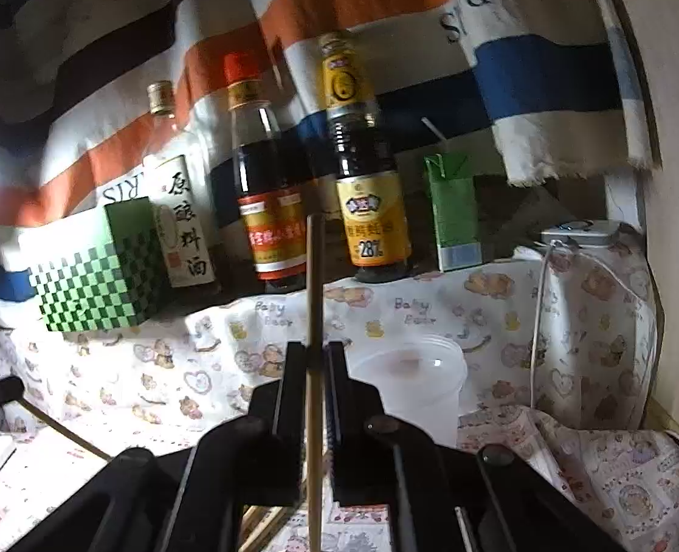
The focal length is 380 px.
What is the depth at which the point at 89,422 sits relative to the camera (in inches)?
16.16

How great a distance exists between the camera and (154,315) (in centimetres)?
37.8

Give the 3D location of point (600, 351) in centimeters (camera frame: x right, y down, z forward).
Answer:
(28.1, 8.4, 32.1)

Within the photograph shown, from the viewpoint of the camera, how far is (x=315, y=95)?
0.338m

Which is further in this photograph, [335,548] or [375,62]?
[375,62]

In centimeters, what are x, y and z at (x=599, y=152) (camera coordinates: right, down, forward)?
(23.0, -10.3, 25.4)

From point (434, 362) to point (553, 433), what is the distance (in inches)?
5.27

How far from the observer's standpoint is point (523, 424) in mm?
297

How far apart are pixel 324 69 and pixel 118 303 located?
32.0cm

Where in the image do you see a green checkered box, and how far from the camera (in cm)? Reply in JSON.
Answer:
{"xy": [96, 272], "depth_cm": 33.7}

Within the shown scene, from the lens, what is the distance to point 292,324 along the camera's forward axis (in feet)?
1.151

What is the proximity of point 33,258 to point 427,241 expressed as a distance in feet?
1.536

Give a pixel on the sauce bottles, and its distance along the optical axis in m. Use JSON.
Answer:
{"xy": [370, 172], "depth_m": 0.322}

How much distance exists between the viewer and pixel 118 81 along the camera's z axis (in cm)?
36.8

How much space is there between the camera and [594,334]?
0.316 meters

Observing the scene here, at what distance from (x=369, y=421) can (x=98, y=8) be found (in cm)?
54.2

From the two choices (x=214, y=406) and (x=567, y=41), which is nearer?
(x=567, y=41)

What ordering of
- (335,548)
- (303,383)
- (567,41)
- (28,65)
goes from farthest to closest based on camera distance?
(28,65) > (567,41) > (335,548) > (303,383)

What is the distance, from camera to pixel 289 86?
362 mm
